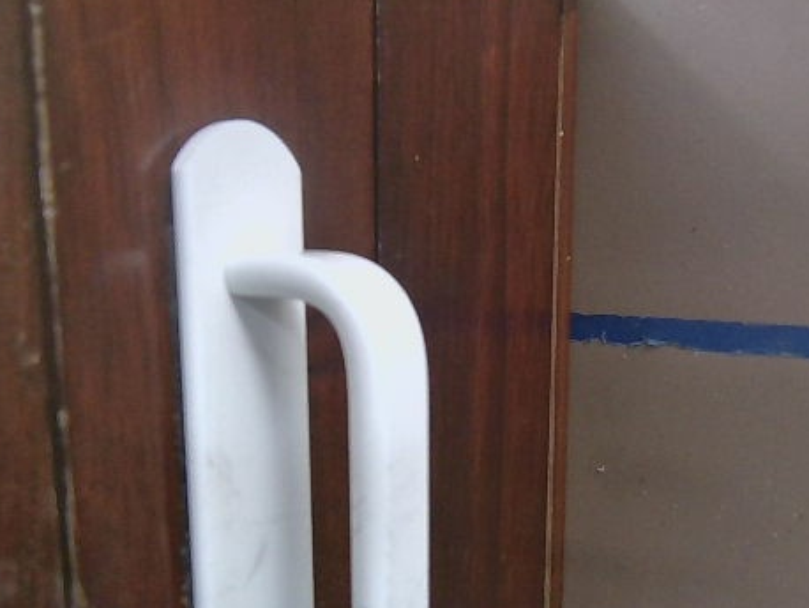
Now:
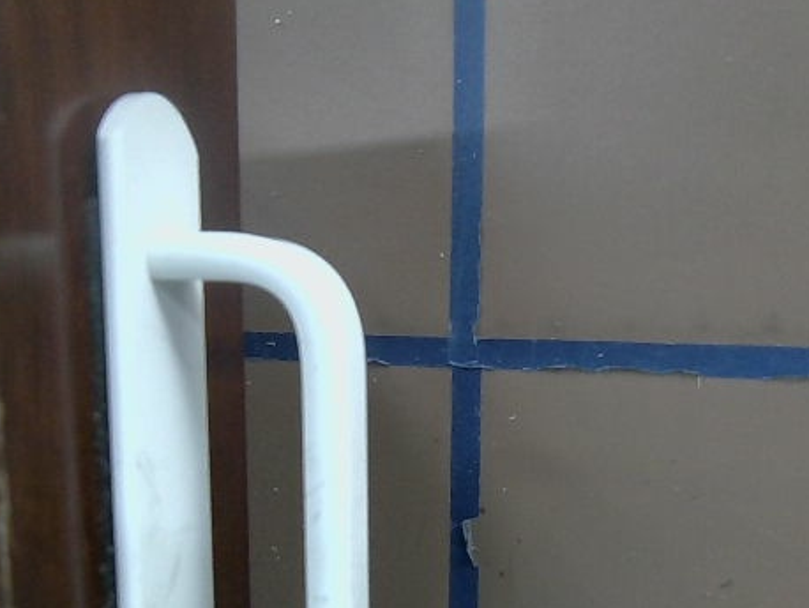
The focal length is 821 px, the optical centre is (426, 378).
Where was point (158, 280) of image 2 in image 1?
moved
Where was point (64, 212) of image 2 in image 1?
moved
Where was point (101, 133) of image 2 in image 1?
moved
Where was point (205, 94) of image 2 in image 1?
moved
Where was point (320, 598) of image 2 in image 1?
moved
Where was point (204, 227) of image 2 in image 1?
moved
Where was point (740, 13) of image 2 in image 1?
out of view
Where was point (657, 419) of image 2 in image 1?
out of view
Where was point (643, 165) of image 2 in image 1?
out of view
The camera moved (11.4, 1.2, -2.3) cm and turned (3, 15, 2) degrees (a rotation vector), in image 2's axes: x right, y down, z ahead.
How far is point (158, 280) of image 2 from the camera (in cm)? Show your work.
Same point in image 1: it moved, so can't triangulate
Estimated depth ≈ 12.5 cm
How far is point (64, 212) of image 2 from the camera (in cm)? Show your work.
Same point in image 1: it moved, so can't triangulate
Estimated depth ≈ 11.2 cm
